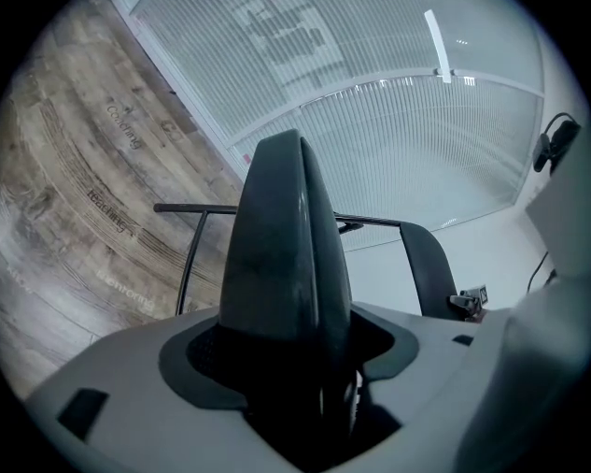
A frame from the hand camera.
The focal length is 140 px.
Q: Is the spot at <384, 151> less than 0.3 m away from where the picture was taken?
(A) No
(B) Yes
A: A
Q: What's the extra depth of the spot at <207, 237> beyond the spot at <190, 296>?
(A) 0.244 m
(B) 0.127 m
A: B
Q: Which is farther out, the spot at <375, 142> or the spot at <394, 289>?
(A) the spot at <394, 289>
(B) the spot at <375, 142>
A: A
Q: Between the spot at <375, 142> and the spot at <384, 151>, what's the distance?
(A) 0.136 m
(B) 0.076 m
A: B
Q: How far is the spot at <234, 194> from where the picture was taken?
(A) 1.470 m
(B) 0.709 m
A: B
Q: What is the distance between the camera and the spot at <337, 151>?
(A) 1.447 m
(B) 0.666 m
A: B
